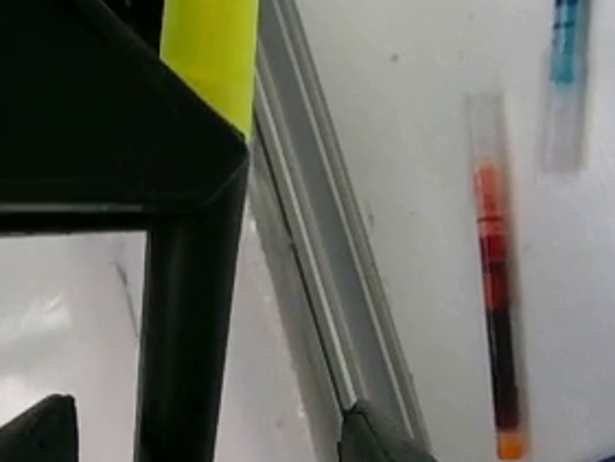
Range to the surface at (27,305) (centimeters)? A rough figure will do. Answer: 68 cm or so.
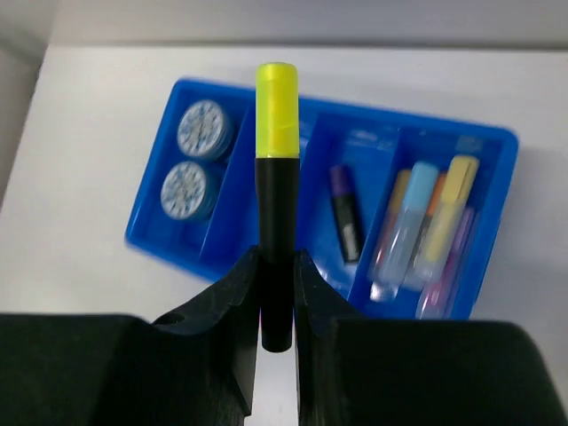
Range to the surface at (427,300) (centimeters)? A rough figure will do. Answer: 32 cm or so.
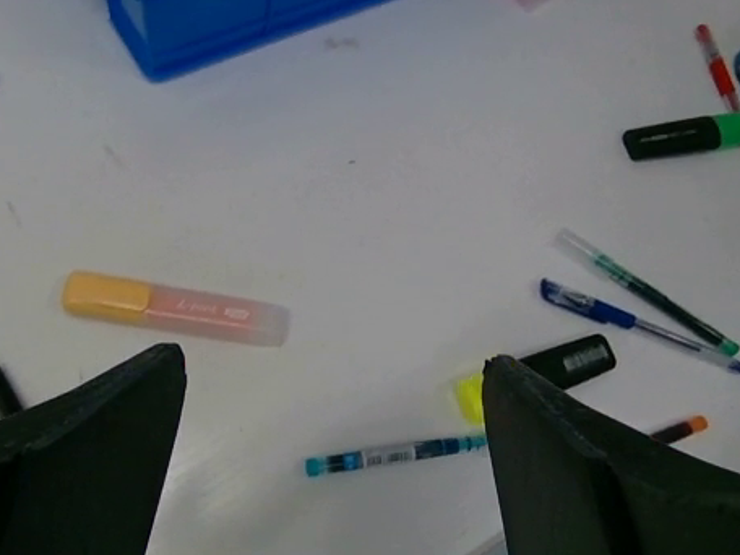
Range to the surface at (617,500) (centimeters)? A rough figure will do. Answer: 7 cm or so.
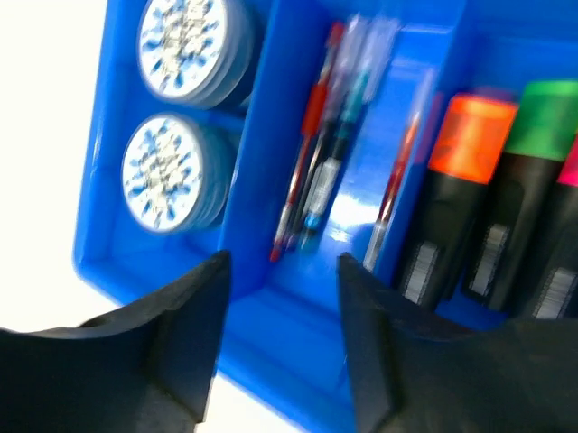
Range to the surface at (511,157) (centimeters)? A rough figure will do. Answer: 16 cm or so.
